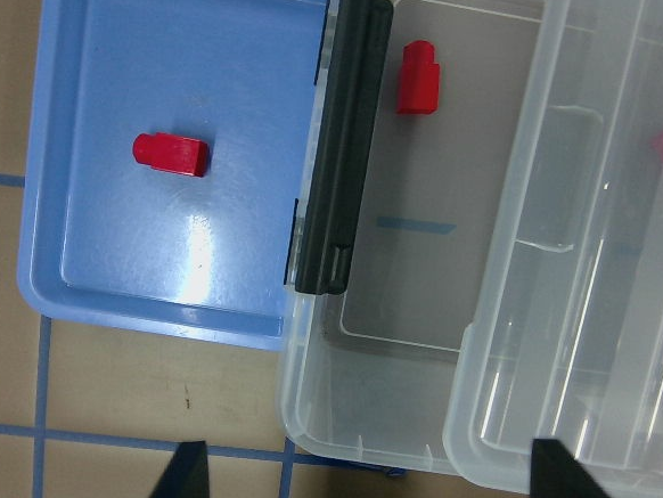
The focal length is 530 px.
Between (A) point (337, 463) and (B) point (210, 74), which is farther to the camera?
(A) point (337, 463)

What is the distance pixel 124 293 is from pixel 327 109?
288 mm

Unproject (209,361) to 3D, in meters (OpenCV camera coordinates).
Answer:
(-0.115, 0.106, 0.496)

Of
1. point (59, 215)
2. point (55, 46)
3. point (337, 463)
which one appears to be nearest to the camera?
point (55, 46)

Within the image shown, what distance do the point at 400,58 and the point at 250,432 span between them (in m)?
0.374

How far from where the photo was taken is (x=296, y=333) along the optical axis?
0.321 meters

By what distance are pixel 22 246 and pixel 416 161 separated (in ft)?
1.159

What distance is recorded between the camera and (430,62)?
0.442 meters

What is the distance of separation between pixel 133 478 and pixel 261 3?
1.498 ft

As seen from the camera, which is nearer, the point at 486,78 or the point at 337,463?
the point at 486,78

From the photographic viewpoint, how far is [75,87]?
1.516ft

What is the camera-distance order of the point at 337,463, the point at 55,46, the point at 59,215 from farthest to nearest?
the point at 337,463 → the point at 59,215 → the point at 55,46

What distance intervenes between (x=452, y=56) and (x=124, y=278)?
1.175 feet

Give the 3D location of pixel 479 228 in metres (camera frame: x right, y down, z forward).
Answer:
(0.136, -0.019, 0.487)

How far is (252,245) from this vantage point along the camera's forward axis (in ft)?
1.589

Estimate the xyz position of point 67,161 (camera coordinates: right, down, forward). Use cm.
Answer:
(-23.4, -7.8, 46.8)

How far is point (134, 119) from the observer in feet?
1.541

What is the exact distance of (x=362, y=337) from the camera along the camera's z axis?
496 mm

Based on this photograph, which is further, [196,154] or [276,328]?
[276,328]

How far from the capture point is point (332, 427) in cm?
34.7

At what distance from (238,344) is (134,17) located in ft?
0.984

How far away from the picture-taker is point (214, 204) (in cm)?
48.0

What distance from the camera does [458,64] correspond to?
0.470m
